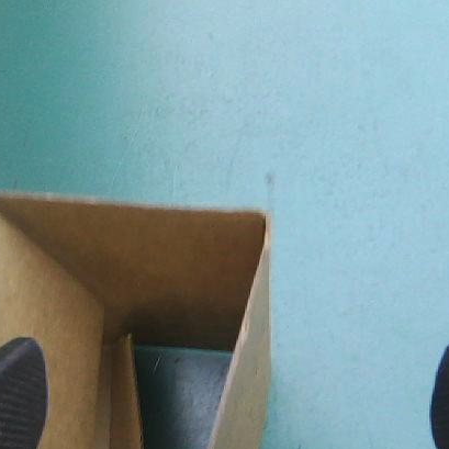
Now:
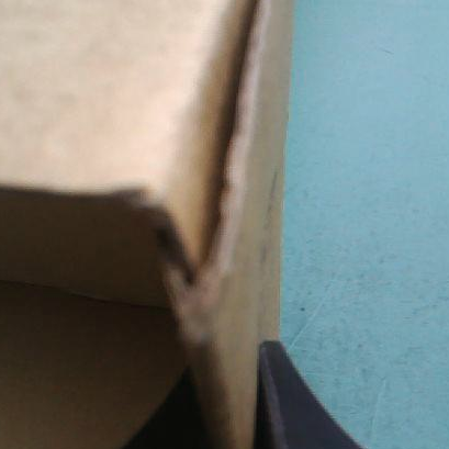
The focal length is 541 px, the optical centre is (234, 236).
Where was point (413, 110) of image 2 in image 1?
out of view
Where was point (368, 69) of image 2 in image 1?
out of view
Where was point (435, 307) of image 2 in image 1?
[200, 118]
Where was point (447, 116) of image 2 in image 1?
out of view
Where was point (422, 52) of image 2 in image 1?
out of view
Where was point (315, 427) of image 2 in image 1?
on the gripper
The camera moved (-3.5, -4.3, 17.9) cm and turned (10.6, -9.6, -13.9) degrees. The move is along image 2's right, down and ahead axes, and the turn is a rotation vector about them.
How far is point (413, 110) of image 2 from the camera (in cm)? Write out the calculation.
Same point in image 1: out of view, so can't triangulate
Depth ≈ 33.1 cm
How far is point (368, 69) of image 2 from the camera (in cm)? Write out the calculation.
Same point in image 1: out of view, so can't triangulate
Depth ≈ 35.5 cm
